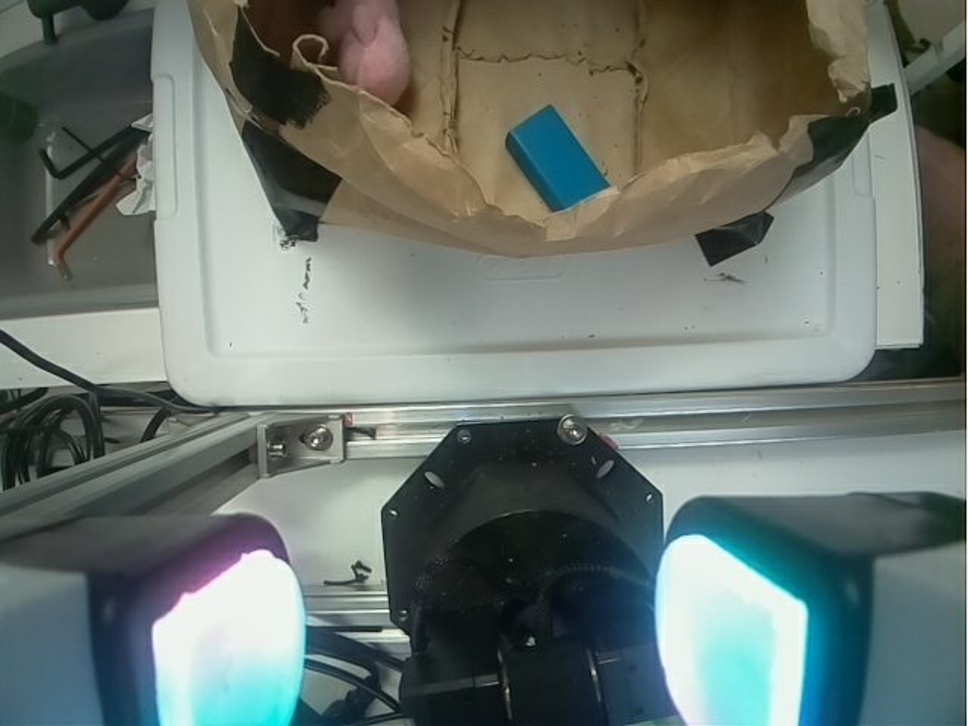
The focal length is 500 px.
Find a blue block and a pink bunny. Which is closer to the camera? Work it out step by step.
Blue block: pixel (542, 144), depth ≈ 26.5 cm
Pink bunny: pixel (360, 29), depth ≈ 22.9 cm
Compare the depths: 22.9 < 26.5
Closer to the camera: pink bunny
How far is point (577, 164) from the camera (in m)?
0.27
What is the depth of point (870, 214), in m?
0.27
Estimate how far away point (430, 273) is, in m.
0.28
